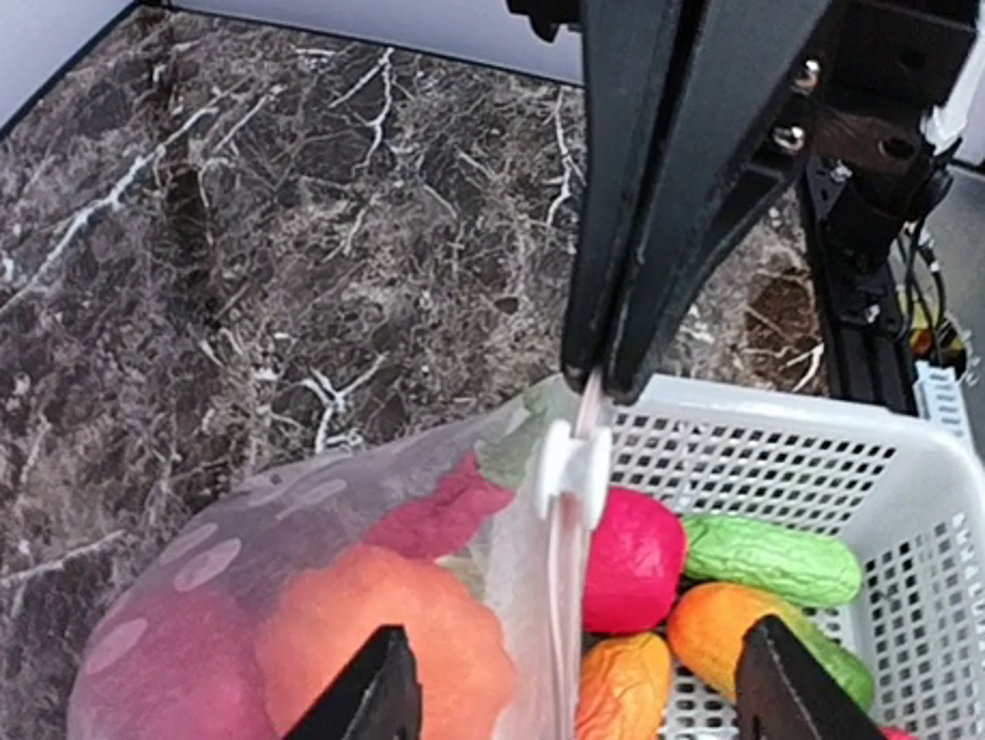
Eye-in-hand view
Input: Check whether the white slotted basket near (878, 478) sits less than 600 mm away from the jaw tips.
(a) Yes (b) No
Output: a
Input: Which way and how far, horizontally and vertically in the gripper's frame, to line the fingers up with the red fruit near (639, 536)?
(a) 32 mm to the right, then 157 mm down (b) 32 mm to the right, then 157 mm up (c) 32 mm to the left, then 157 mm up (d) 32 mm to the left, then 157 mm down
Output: a
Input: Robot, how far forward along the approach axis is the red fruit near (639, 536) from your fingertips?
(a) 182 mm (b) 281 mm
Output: a
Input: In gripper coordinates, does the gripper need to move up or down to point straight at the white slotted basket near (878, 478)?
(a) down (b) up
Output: a
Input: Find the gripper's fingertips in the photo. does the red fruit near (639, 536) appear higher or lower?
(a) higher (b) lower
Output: a
